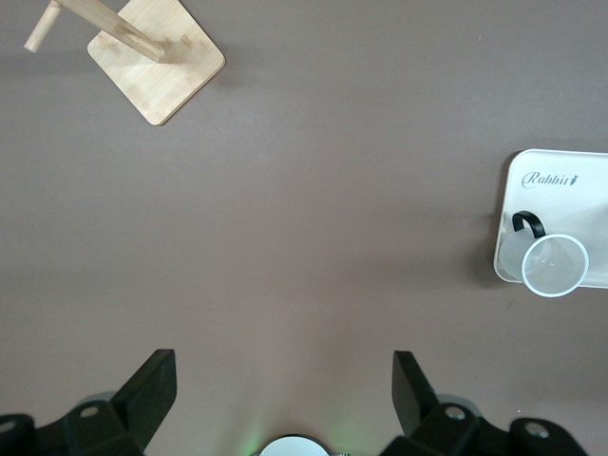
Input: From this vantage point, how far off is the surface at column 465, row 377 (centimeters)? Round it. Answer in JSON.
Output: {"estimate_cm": 67}
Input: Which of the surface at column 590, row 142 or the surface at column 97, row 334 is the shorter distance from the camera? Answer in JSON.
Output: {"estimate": "surface at column 590, row 142"}
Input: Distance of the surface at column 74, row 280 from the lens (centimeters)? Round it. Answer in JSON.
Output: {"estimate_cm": 66}
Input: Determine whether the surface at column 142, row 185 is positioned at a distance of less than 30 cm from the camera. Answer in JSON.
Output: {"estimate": false}
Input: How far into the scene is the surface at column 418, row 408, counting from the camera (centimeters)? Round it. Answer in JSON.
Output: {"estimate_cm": 12}
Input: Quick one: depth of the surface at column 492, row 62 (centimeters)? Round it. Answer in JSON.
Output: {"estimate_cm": 57}
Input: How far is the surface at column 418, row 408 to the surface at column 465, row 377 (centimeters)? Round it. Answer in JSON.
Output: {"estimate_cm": 64}
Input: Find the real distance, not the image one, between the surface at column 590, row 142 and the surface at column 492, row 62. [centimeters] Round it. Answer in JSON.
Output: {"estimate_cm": 20}
